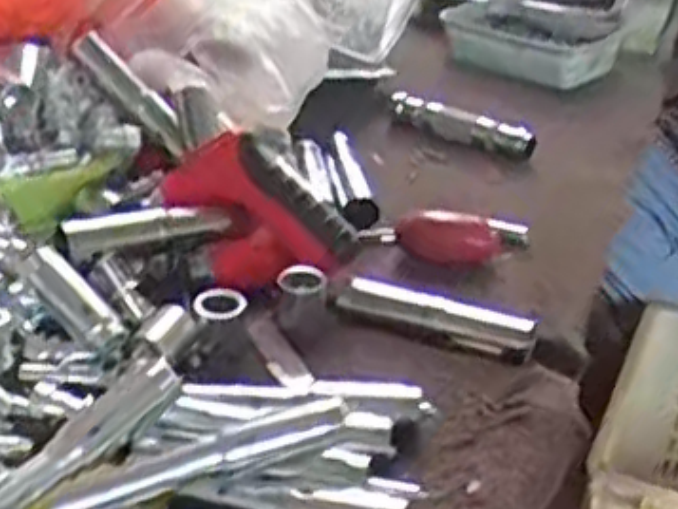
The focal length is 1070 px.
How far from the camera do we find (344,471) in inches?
20.41

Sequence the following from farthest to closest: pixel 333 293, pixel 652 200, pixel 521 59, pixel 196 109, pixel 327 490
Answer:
pixel 652 200
pixel 521 59
pixel 196 109
pixel 333 293
pixel 327 490

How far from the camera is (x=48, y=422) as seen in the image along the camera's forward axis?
560 mm

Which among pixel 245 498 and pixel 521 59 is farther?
pixel 521 59

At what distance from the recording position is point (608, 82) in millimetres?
1052

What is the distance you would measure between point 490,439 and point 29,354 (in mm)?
260

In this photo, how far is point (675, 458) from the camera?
1355mm

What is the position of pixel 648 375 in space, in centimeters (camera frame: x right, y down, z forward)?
(38.7, 15.1, 131.2)

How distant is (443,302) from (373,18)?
573 mm

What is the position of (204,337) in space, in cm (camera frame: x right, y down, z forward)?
(-8.0, 4.9, 64.1)

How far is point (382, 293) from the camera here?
673 millimetres

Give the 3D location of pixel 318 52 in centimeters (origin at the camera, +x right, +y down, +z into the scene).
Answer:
(-1.6, -15.7, 83.5)

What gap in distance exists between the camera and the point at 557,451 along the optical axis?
57.7cm

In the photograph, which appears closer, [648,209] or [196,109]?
[196,109]

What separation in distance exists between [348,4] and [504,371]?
0.643 meters

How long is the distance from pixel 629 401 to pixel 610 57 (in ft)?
1.516

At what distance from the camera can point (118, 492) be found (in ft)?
1.628

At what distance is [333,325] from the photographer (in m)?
0.667

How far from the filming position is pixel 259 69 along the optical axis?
2.564 feet

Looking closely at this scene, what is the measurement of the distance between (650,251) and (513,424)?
843 millimetres

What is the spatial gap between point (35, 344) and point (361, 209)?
0.857ft

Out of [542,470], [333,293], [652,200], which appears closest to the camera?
[542,470]

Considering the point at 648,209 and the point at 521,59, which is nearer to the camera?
the point at 521,59
